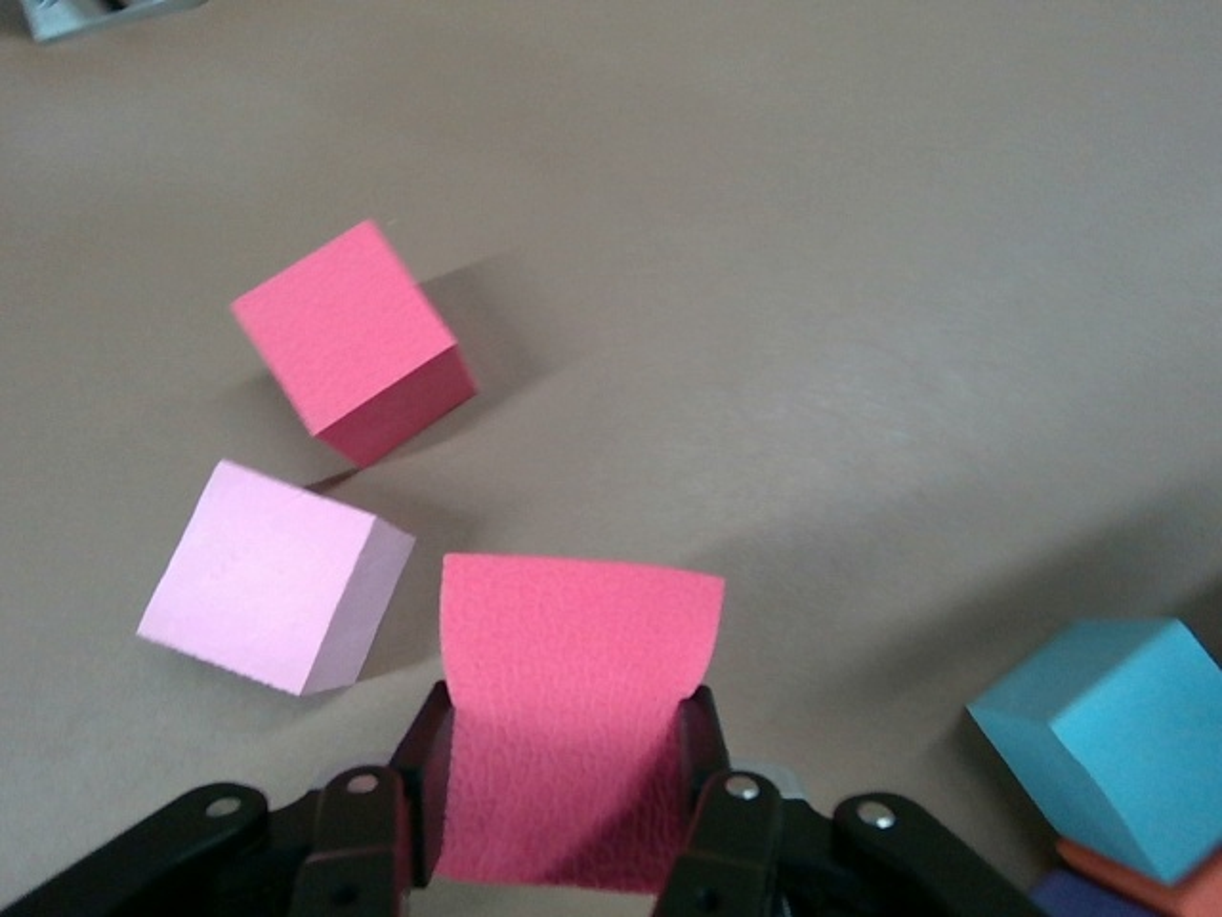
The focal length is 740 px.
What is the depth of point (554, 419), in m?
0.323
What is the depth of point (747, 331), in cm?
33.3
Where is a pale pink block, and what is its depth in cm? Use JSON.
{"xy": [277, 583], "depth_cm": 24.7}
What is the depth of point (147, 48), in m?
0.356
